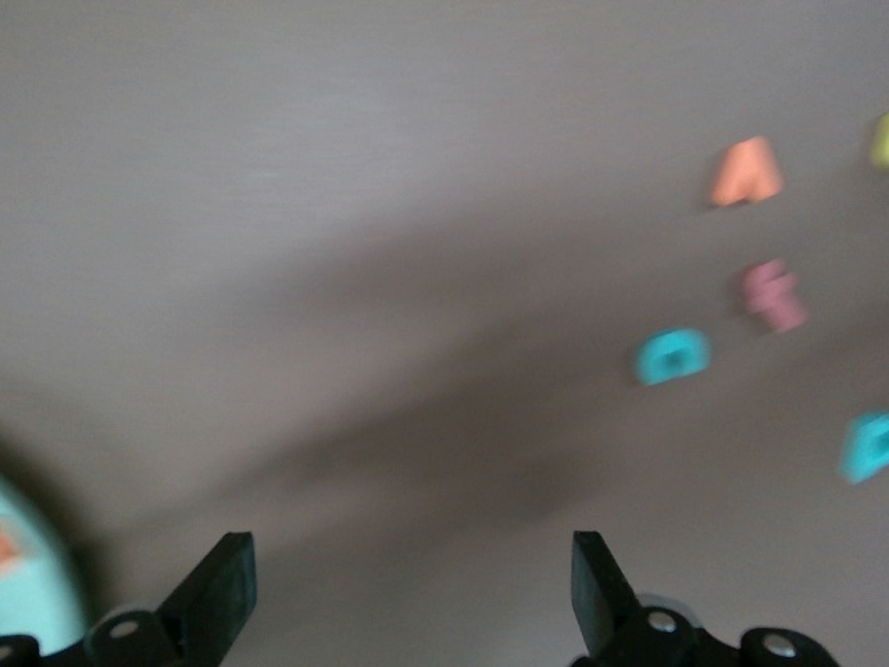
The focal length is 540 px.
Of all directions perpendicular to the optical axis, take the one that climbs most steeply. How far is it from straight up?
76°
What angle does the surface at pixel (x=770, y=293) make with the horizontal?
1°
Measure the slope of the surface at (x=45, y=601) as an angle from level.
33°
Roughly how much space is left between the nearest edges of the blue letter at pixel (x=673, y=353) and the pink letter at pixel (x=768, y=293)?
2.0 centimetres
